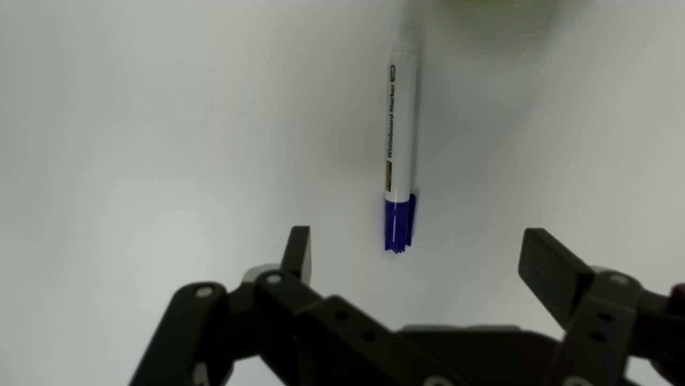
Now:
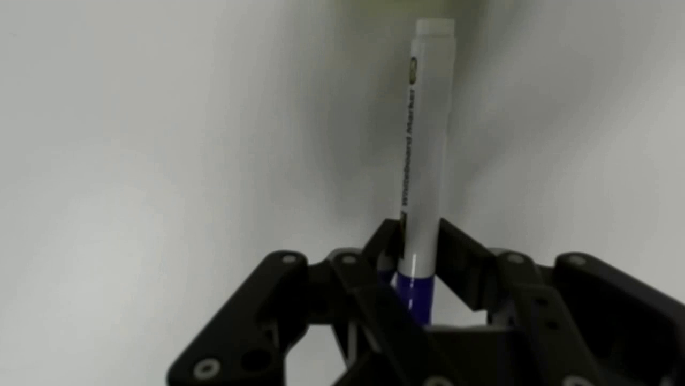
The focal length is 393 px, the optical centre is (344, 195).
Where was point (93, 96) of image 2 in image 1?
[261, 106]
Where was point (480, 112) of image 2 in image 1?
[558, 79]
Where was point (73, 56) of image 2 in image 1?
[248, 78]
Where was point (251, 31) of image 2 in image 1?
[375, 41]
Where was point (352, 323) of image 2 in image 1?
on the gripper
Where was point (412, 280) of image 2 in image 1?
on the gripper
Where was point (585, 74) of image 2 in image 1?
[645, 35]
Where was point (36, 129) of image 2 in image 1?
[221, 136]
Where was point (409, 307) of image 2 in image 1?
on the gripper
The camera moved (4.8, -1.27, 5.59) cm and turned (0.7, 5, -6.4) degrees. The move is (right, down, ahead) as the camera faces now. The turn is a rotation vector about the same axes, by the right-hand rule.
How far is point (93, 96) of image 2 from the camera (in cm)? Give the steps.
In image 1: (261, 106)
Lens distortion: small
With the camera's turn undone = (261, 106) rotated by (-0.7, -5, 6.4) degrees = (235, 98)
Disparity in x = 235 − 93 = 142 px
Pixels from centre = 235 − 344 = -109 px
Depth = (focal length × move right − pixels from centre × move ahead) / disparity = (393 × 4.8 − (-109) × 5.59) / 142 = (1886.4 − (-609.31)) / 142 = 2495.71 / 142 = 17.6 cm
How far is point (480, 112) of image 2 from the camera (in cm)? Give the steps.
In image 1: (558, 79)
Lens distortion: small
With the camera's turn undone = (558, 79) rotated by (-0.7, -5, 6.4) degrees = (526, 111)
Disparity in x = 526 − 480 = 46 px
Pixels from centre = 526 − 344 = 182 px
Depth = (focal length × move right − pixels from centre × move ahead) / disparity = (393 × 4.8 − 182 × 5.59) / 46 = (1886.4 − 1017.38) / 46 = 869.02 / 46 = 18.9 cm
